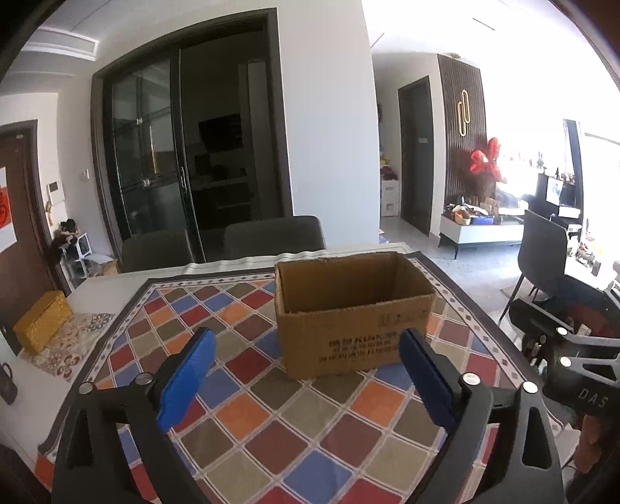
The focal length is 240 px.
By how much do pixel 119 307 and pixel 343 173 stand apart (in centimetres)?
138.0

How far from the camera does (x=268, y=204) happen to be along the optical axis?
165.1 cm

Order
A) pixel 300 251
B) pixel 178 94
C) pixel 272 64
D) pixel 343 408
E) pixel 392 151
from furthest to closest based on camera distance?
1. pixel 392 151
2. pixel 178 94
3. pixel 272 64
4. pixel 300 251
5. pixel 343 408

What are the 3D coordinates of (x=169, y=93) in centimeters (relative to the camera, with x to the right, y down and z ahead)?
(-96.7, -119.9, 114.5)

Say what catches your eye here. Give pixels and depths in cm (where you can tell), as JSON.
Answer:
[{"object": "patchwork cloth", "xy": [248, 419], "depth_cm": 29.4}, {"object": "yellow box", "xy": [43, 322]}, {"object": "counter", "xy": [116, 279], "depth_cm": 74.4}]

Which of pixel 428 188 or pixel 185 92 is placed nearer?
pixel 185 92

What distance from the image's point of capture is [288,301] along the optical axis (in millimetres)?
449

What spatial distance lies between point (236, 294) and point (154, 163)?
4.780 feet

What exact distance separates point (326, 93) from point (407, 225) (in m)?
2.48

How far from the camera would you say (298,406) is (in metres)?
0.31

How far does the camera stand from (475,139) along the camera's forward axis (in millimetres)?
1921

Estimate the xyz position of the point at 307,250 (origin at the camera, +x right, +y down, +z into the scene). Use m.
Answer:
(0.000, -0.048, 0.850)

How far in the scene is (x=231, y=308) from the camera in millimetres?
558

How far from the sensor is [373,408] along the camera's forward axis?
29.9cm

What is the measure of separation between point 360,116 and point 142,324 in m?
1.53

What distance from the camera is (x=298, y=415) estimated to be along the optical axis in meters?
0.30

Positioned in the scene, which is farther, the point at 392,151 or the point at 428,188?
the point at 392,151

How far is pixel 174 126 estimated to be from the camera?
4.114 ft
